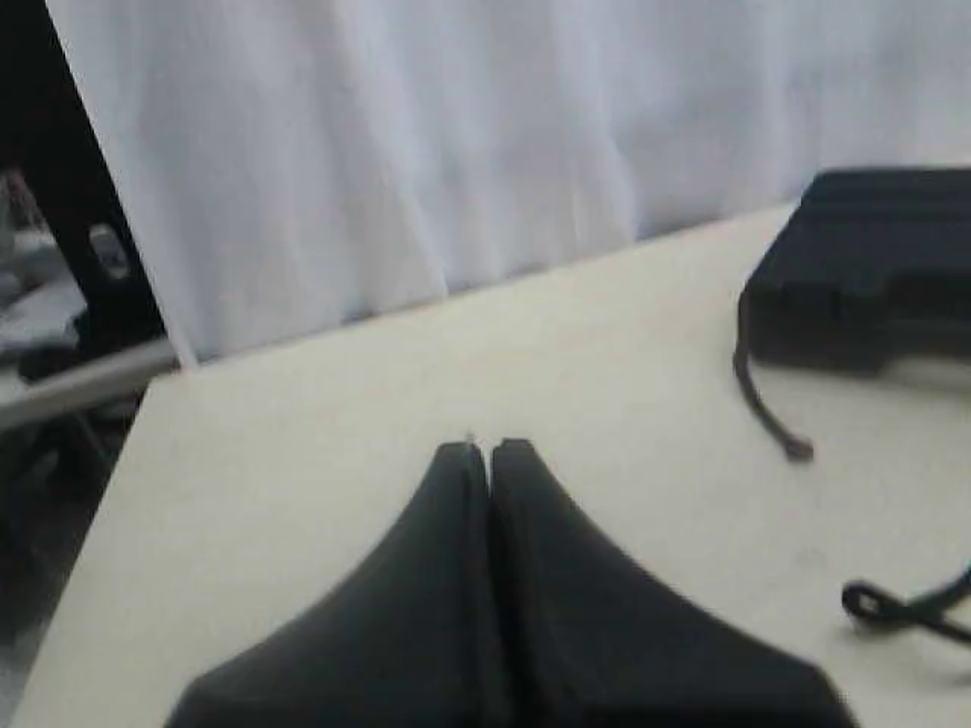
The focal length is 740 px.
Please estimate how far the case @ [865, 266] lies ahead of the gripper tips along its pointing axis. (in mm) Write numbers in words. Answer: three hundred thirty millimetres
Is the gripper more to the left than the case @ [865, 266] is? Write 1 for yes and 0 for no. Answer: 1
